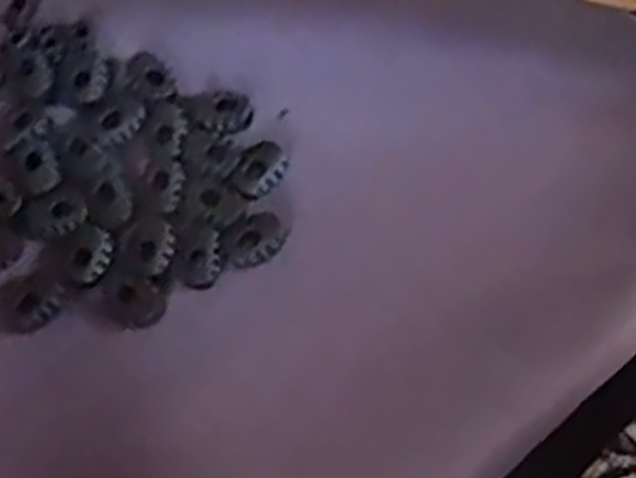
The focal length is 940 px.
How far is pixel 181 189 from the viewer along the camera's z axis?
346mm

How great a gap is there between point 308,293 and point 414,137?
0.070 m

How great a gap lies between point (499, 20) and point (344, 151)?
0.243 feet

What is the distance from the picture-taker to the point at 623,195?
0.343 metres

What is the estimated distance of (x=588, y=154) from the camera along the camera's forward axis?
1.128 feet

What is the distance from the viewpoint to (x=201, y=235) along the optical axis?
341 millimetres

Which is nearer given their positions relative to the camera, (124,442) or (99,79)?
(124,442)

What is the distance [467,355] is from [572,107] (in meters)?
0.099

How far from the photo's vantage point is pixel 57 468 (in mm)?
315

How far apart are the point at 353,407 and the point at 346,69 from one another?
0.408 feet

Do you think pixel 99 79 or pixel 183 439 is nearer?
pixel 183 439

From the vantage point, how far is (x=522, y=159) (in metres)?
0.344

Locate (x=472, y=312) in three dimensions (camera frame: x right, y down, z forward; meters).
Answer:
(0.056, 0.027, 0.340)

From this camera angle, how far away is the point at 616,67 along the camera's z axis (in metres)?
0.345

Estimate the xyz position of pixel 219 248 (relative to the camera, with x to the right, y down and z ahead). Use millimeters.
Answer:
(-35, 4, 340)

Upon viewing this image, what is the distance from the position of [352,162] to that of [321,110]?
23 mm

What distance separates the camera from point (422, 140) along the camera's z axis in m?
0.347

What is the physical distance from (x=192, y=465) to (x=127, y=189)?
4.04 inches

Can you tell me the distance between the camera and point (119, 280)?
34.0cm

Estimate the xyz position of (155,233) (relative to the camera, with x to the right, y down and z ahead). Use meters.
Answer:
(-0.058, -0.002, 0.343)
